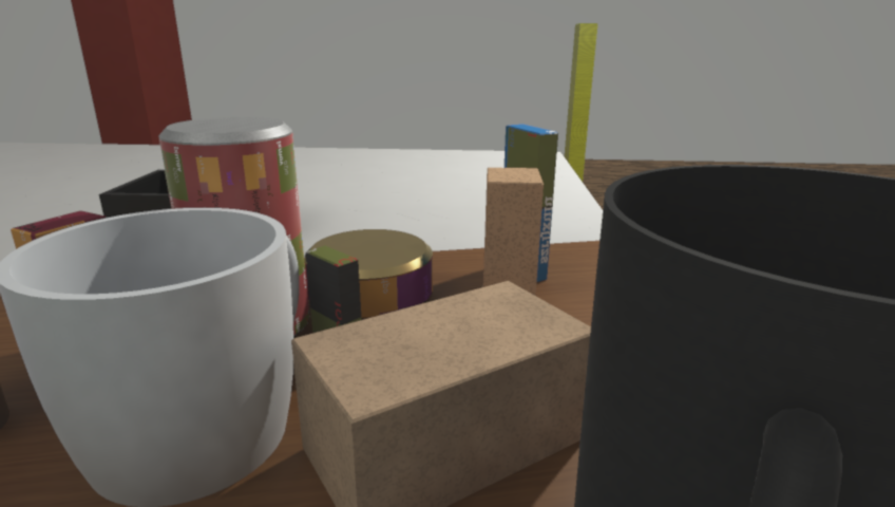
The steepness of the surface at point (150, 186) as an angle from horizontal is 90 degrees.
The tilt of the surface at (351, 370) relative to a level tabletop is 0 degrees.
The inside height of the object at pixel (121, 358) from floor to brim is 3.4 inches.
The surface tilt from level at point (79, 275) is 89 degrees.
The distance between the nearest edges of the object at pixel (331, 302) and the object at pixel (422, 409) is 1.9 inches.
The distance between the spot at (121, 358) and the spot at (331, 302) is 4.7 inches.
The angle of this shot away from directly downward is 69 degrees.
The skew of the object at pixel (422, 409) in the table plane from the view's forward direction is 57 degrees.
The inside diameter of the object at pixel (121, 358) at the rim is 3.5 inches.
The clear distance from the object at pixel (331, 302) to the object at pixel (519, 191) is 3.2 inches.
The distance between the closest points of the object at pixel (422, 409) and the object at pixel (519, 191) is 2.3 inches.
